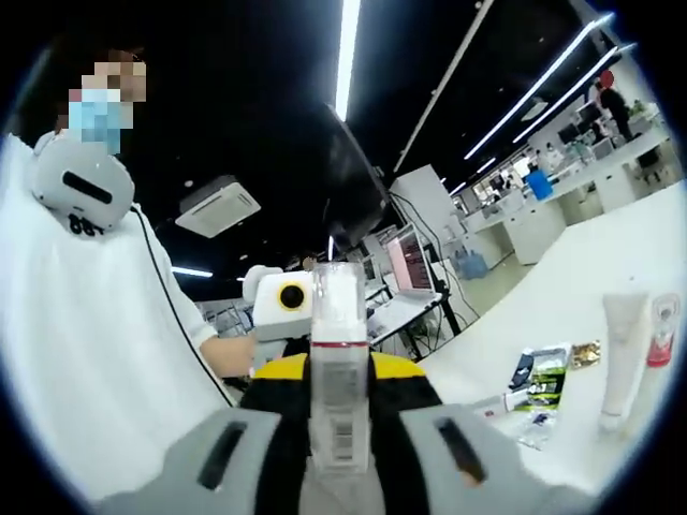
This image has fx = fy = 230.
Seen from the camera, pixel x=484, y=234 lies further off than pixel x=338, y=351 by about 3.09 m.
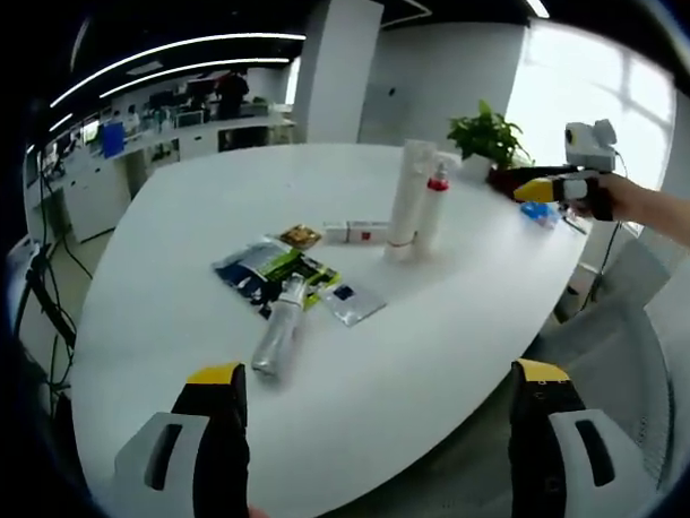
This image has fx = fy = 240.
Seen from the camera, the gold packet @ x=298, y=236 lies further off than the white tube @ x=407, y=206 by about 0.08 m.
